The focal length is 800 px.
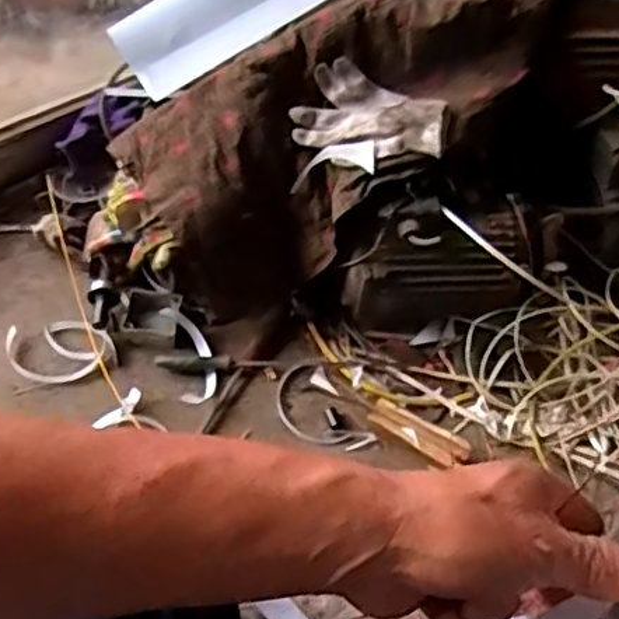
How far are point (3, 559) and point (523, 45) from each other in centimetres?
92.6

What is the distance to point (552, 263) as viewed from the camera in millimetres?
1072

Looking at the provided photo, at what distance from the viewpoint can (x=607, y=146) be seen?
3.513ft

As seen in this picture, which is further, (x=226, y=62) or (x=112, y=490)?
(x=226, y=62)

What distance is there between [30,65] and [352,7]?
2.368 feet

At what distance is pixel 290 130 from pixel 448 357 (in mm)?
374

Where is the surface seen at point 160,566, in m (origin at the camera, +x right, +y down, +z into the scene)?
(-0.055, 0.096, 0.299)

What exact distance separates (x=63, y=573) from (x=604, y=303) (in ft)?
3.175

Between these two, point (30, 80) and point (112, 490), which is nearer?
point (112, 490)

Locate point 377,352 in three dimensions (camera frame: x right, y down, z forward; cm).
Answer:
(9.4, 5.9, 110.1)

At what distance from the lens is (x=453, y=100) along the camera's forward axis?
99.9 cm

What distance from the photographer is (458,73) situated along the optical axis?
102.7 cm

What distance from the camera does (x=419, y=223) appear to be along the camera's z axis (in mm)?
999

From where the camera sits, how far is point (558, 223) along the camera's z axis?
1.070 meters

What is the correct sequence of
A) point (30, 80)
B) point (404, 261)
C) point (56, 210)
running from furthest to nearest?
1. point (30, 80)
2. point (56, 210)
3. point (404, 261)

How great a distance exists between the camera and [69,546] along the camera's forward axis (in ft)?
0.948

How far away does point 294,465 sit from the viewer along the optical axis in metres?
0.314

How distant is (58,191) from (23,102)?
33.1cm

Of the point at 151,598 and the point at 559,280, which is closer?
the point at 151,598

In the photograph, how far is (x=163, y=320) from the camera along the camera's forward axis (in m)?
1.076

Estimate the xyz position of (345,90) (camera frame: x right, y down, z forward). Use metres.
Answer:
(0.046, -0.281, 1.014)

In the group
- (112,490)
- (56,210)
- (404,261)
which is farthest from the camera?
(56,210)

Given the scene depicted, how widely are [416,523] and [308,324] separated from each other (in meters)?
0.802
